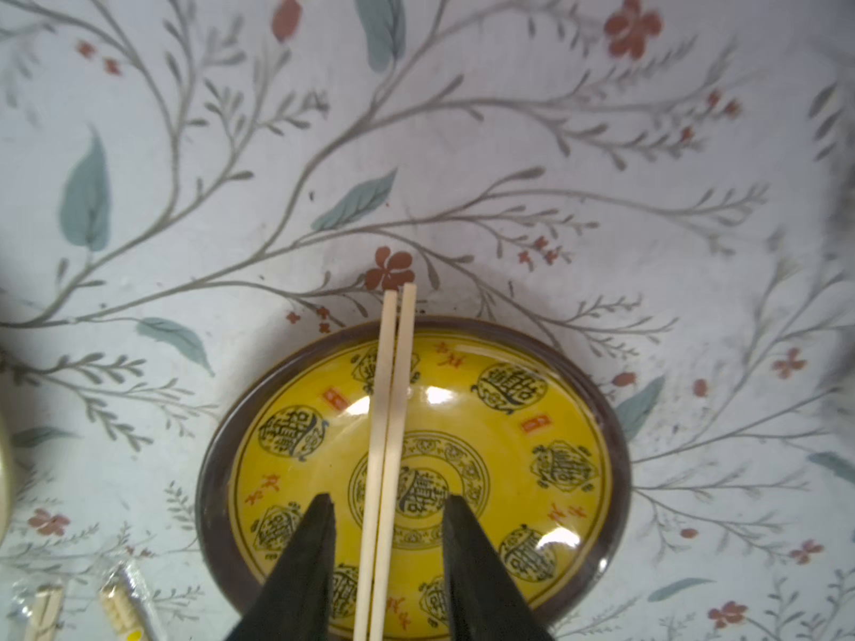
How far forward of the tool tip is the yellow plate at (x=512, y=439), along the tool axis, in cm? ~3.9 cm.
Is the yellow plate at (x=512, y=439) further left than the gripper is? No.
